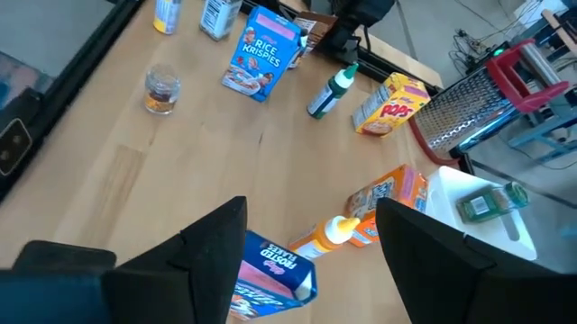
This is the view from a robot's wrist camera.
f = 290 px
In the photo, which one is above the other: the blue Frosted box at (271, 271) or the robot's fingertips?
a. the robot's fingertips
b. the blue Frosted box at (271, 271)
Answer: a
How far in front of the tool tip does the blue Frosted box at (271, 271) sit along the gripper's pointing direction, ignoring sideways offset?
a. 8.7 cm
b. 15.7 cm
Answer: a
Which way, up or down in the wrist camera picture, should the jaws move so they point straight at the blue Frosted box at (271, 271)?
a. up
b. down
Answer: b
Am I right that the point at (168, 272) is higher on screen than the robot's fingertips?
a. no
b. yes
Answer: a
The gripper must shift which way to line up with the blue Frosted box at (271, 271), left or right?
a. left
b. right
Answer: a
